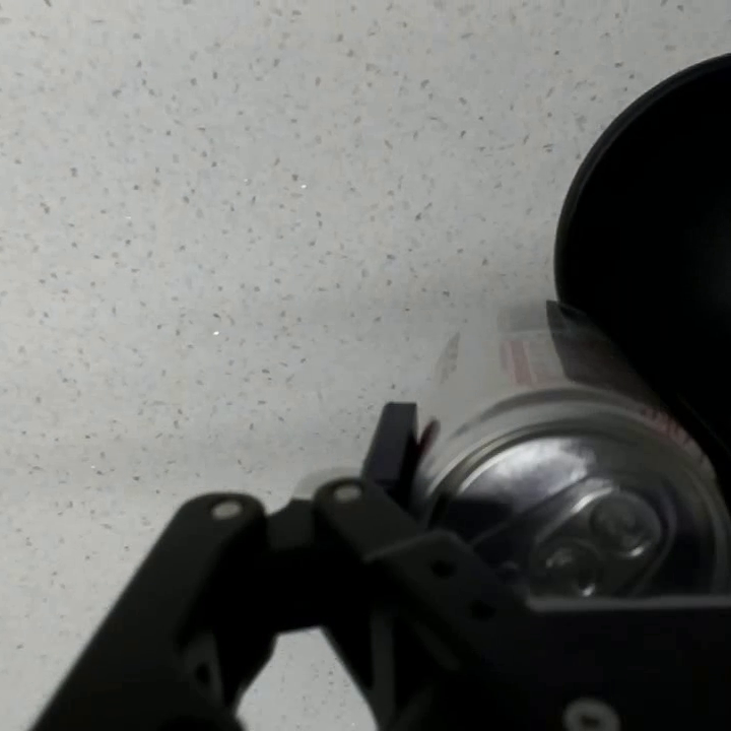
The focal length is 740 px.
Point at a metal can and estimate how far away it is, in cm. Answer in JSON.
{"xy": [565, 473], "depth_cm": 13.4}
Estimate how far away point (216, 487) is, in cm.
35.3
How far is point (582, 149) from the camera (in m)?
0.288
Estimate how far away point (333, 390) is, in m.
0.332
